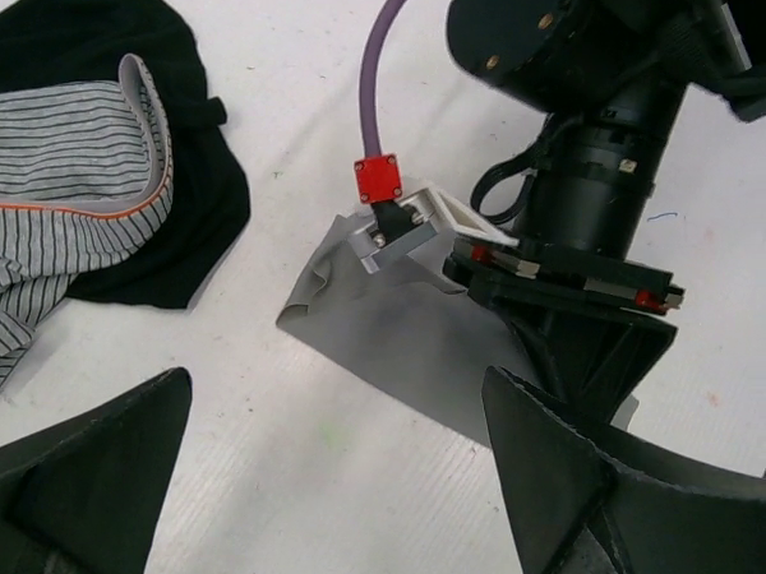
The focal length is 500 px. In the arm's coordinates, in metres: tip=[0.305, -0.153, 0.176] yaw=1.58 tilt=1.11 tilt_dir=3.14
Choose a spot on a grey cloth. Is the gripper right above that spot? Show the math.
Grey cloth: pixel (401, 327)
Where the gripper would land: (341, 404)
Error right in the picture: about 0.038 m
Error up in the picture: about 0.050 m
Picture right, in the arm's axes = (cos(yaw), sin(yaw)) = (cos(1.58), sin(1.58)) = (-0.009, 1.000)
Picture up, in the arm's axes = (-sin(yaw), cos(yaw)) = (-1.000, -0.009)
Move = error right * picture right + error up * picture up = 0.038 * (-0.009, 1.000) + 0.050 * (-1.000, -0.009) = (-0.050, 0.038) m
Goal = tip + move = (0.305, -0.153) + (-0.050, 0.038) = (0.255, -0.115) m
Distance to move = sqrt((-0.050)^2 + 0.038^2) = 0.063 m
Lined up (within 0.02 m)? 0.063 >= 0.02, so no
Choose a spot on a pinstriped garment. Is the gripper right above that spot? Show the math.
Pinstriped garment: pixel (60, 171)
Where the gripper would land: (341, 404)
Error right in the picture: about -0.178 m
Error up in the picture: about 0.140 m
Picture right, in the arm's axes = (cos(yaw), sin(yaw)) = (cos(1.58), sin(1.58)) = (-0.009, 1.000)
Picture up, in the arm's axes = (-sin(yaw), cos(yaw)) = (-1.000, -0.009)
Move = error right * picture right + error up * picture up = -0.178 * (-0.009, 1.000) + 0.140 * (-1.000, -0.009) = (-0.138, -0.179) m
Goal = tip + move = (0.305, -0.153) + (-0.138, -0.179) = (0.167, -0.332) m
Distance to move = sqrt((-0.138)^2 + (-0.179)^2) = 0.226 m
Lined up (within 0.02 m)? 0.226 >= 0.02, so no
